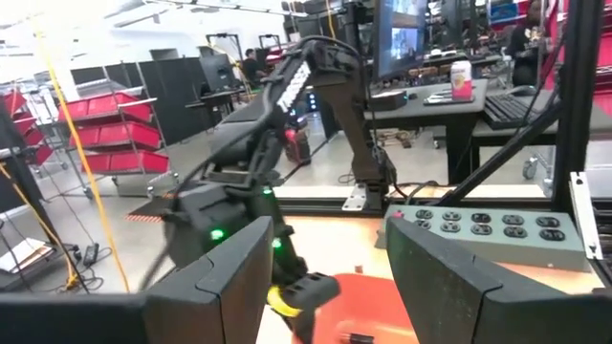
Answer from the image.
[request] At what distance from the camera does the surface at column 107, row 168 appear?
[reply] The surface at column 107, row 168 sits about 413.1 centimetres away.
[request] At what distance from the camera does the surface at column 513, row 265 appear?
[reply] The surface at column 513, row 265 sits about 52.5 centimetres away.
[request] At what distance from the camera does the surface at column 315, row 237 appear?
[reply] The surface at column 315, row 237 sits about 72.9 centimetres away.
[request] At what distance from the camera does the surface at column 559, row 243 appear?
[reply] The surface at column 559, row 243 sits about 49.6 centimetres away.
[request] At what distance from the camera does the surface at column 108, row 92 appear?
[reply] The surface at column 108, row 92 sits about 377.2 centimetres away.
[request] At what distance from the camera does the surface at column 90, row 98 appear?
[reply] The surface at column 90, row 98 sits about 382.8 centimetres away.
